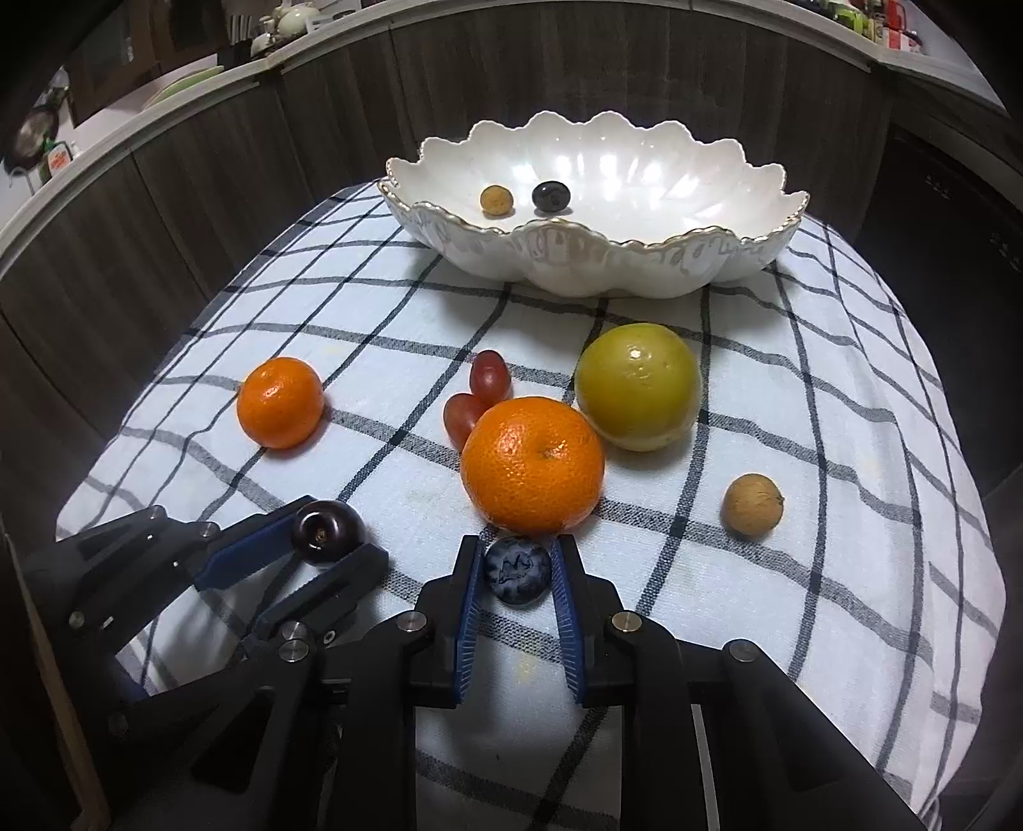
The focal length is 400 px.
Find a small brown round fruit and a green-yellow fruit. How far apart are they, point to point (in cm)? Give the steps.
Small brown round fruit: pixel (754, 503), depth ≈ 11.3 cm
Green-yellow fruit: pixel (637, 376), depth ≈ 12.2 cm
Gap in the image plane ≈ 5.8 cm
Depth gap = 12.2 - 11.3 = 0.9 cm
Distance = √(gap in the image plane² + depth gap²) = √(5.8² + 0.9²) = 5.9 cm
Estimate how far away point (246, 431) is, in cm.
15.2
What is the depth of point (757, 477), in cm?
11.8
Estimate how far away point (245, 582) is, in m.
0.13
